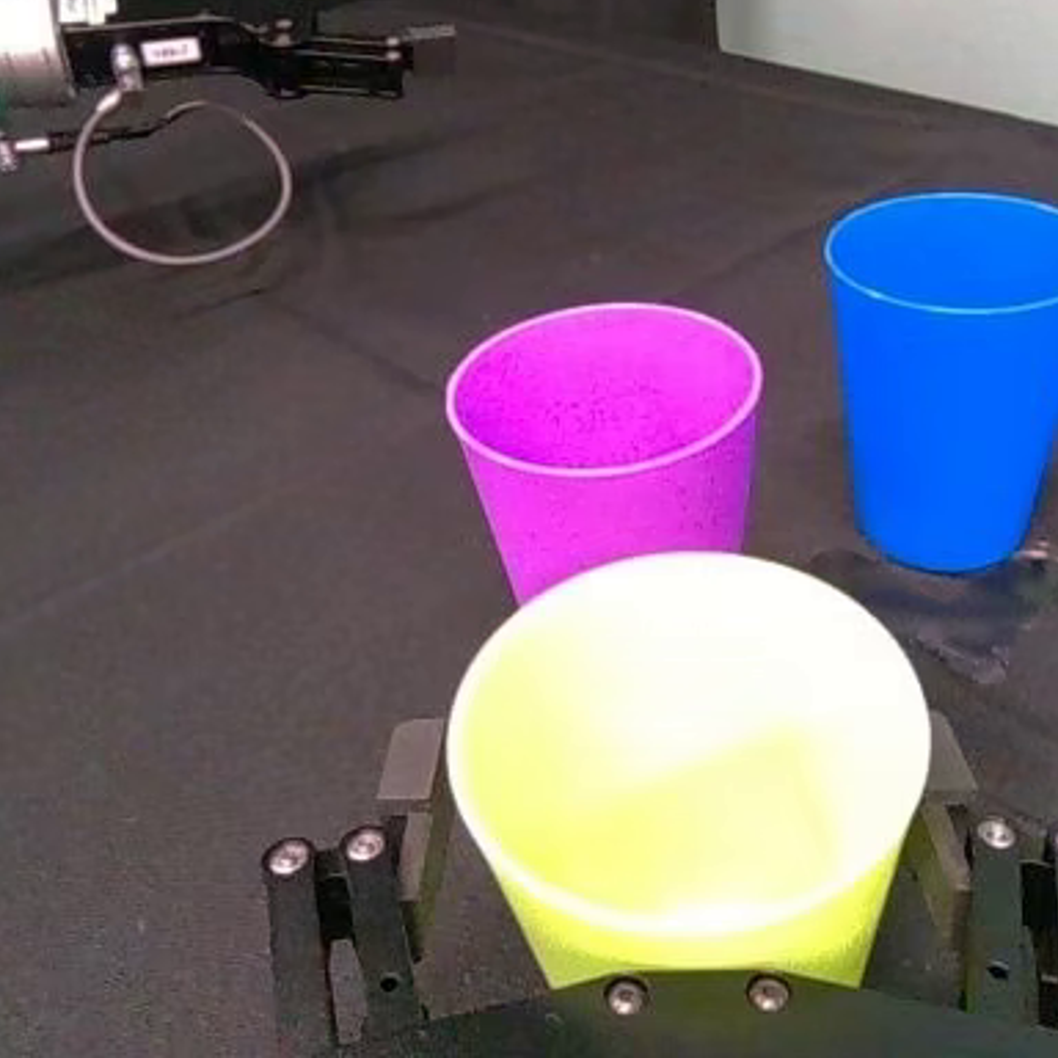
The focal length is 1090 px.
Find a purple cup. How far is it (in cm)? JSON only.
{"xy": [607, 442], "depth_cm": 26.1}
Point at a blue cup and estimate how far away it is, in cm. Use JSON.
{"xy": [965, 376], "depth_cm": 23.8}
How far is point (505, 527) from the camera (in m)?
0.217
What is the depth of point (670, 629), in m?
0.172
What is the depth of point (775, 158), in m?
0.529
